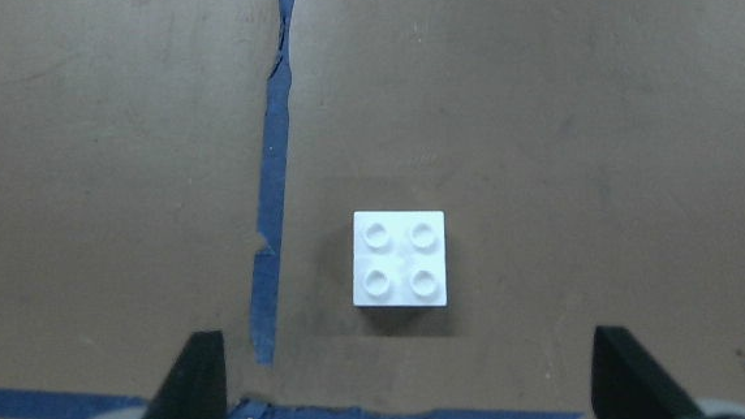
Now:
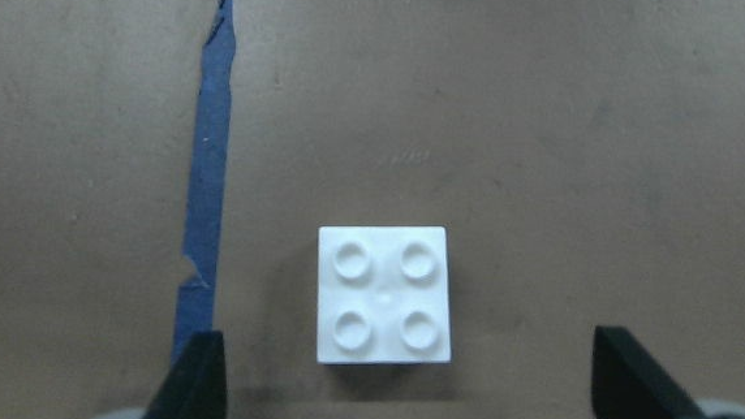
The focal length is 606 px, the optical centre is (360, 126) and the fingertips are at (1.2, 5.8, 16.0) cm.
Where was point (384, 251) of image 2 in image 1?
[400, 229]
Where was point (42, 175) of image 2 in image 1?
[155, 175]
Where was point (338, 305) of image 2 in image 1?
[368, 266]
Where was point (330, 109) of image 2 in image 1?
[361, 125]
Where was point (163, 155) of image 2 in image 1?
[241, 160]
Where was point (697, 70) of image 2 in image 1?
[643, 90]
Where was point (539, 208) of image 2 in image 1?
[517, 197]
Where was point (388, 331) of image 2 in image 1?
[402, 284]
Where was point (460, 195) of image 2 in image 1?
[457, 188]
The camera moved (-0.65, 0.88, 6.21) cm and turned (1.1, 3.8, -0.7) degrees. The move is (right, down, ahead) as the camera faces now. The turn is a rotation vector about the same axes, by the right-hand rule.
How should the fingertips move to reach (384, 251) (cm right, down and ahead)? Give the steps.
Match in image 1: (400, 229)
Lens distortion: small
With the camera's turn undone = (400, 229) rotated by (-1.1, -3.8, 0.7) degrees = (358, 241)
Shift in x = 358 - 384 = -26 px
Pixels from centre = 358 - 360 = -2 px
Depth = (focal length * move right - pixels from centre * move ahead) / shift = (606 * (-0.65) - (-2) * 6.21) / (-26) = (-393.9 - (-12.42)) / (-26) = -381.48 / (-26) = 14.7 cm
Right of the camera = (x - centre x) * depth / focal length = (384 - 360) * 14.7 / 606 = 0.6 cm
Down from the camera = (y - centre y) * depth / focal length = (251 - 126) * 14.7 / 606 = 3.0 cm
From the fingertips = (right, down, depth) - fingertips = (0.6, 3.0, 14.7) - (1.2, 5.8, 16.0) = (-0.6, -2.8, -1.3) cm
Between the fingers? no
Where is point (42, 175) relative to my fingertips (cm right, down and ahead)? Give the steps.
Match in image 1: (155, 175)
Lens distortion: small
With the camera's turn undone = (155, 175) rotated by (-1.1, -3.8, 0.7) degrees = (108, 185)
Shift in x = 108 - 42 = 66 px
Pixels from centre = 108 - 360 = -252 px
Depth = (focal length * move right - pixels from centre * move ahead) / shift = (606 * (-0.65) - (-252) * 6.21) / 66 = (-393.9 - (-1564.92)) / 66 = 1171.02 / 66 = 17.7 cm
Right of the camera = (x - centre x) * depth / focal length = (42 - 360) * 17.7 / 606 = -9.3 cm
Down from the camera = (y - centre y) * depth / focal length = (175 - 126) * 17.7 / 606 = 1.4 cm
From the fingertips = (right, down, depth) - fingertips = (-9.3, 1.4, 17.7) - (1.2, 5.8, 16.0) = (-10.5, -4.4, 1.7) cm
Between the fingers? no
